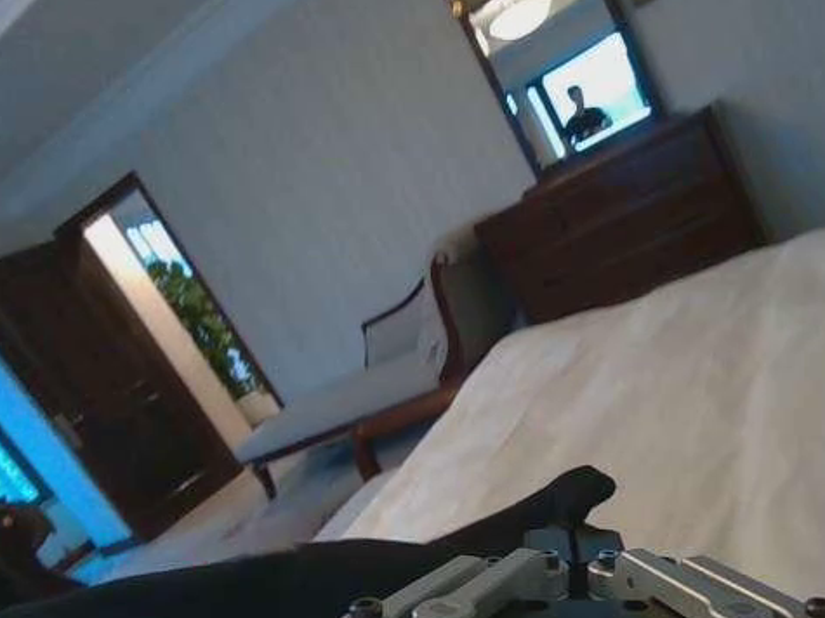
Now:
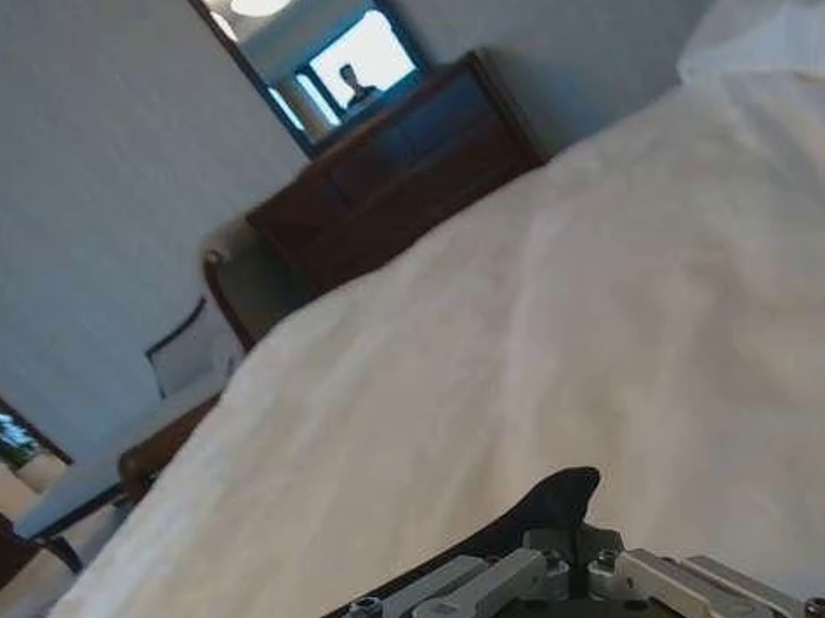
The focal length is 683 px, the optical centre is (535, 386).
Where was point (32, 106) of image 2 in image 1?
[320, 106]
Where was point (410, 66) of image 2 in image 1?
[644, 107]
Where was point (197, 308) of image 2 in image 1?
[412, 294]
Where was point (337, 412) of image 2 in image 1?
[581, 449]
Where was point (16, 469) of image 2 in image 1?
[235, 399]
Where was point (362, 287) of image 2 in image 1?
[589, 329]
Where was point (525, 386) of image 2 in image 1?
[758, 479]
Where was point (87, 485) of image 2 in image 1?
[294, 430]
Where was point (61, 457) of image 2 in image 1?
[275, 399]
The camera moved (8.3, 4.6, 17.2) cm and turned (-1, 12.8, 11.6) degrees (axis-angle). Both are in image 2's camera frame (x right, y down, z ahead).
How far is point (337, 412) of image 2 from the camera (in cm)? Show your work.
Same point in image 1: (581, 449)
Lens distortion: small
With the camera's turn undone = (581, 449) rotated by (1, -12.8, -11.6) degrees = (439, 442)
Disparity in x = 439 - 337 = 102 px
Pixels from centre = 439 - 535 = -96 px
Depth = (focal length * move right - pixels from centre * move ahead) / disparity = (683 * 8.3 - (-96) * 17.2) / 102 = (5668.9 - (-1651.2)) / 102 = 7320.1 / 102 = 71.8 cm
